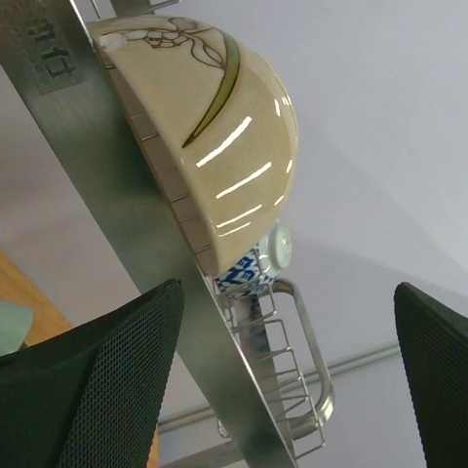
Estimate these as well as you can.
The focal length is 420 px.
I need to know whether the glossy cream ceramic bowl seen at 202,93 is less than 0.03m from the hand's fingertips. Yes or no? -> no
